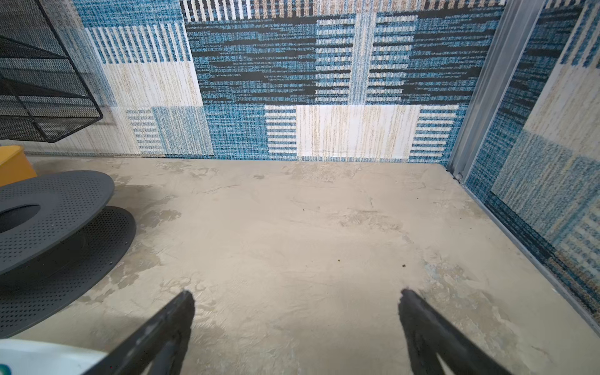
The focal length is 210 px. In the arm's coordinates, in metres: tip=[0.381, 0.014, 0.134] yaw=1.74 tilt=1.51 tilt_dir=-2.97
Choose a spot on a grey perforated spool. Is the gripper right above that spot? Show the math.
Grey perforated spool: at (111, 223)
Where the gripper would land: below the image
Offset right in the image ~ -0.274 m
Offset up in the image ~ 0.191 m
Image right, in the arm's axes = (cos(yaw), sin(yaw)) = (cos(1.74), sin(1.74)) = (-0.168, 0.986)
Image up, in the arm's axes = (-sin(yaw), cos(yaw)) = (-0.986, -0.168)
Move = offset right * image right + offset up * image up = -0.274 * (-0.168, 0.986) + 0.191 * (-0.986, -0.168) = (-0.142, -0.302) m
Goal = tip + move = (0.381, 0.014) + (-0.142, -0.302) = (0.239, -0.288) m
Length of the move = sqrt((-0.142)**2 + (-0.302)**2) = 0.334 m
Lined up (within 0.02 m)? 0.334 >= 0.02, so no
